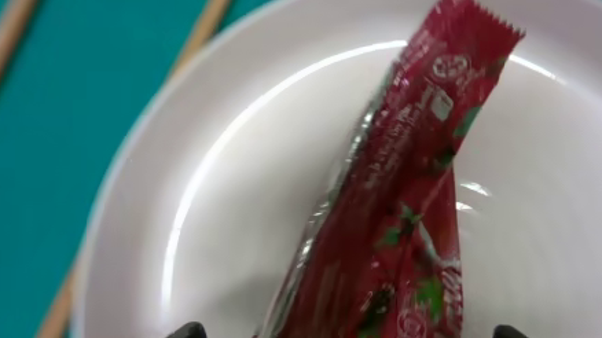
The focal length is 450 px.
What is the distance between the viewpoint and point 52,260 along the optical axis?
148mm

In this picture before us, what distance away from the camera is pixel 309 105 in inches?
5.01

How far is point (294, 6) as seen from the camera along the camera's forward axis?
0.122m

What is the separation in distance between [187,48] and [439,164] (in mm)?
87

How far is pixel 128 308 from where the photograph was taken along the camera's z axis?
12.6cm

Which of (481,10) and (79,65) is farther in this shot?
(79,65)

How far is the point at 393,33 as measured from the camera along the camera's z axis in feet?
0.404

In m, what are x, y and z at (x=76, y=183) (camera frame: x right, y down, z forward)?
(-0.071, 0.005, 0.150)

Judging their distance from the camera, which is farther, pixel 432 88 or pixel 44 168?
pixel 44 168

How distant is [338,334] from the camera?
0.377ft

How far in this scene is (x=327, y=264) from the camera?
11.6cm

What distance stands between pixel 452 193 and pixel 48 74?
0.442 feet

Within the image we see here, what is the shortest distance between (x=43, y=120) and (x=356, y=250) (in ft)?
0.366

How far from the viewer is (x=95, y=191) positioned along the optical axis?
14.8 cm

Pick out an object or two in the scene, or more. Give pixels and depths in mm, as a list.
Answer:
- crumpled red wrapper (391, 242): 116 mm
- white round plate (598, 256): 113 mm

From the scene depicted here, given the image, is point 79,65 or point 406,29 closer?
point 406,29

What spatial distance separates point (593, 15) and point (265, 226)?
104 millimetres

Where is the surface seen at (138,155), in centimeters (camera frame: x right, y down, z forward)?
(-4.3, -0.3, 12.5)
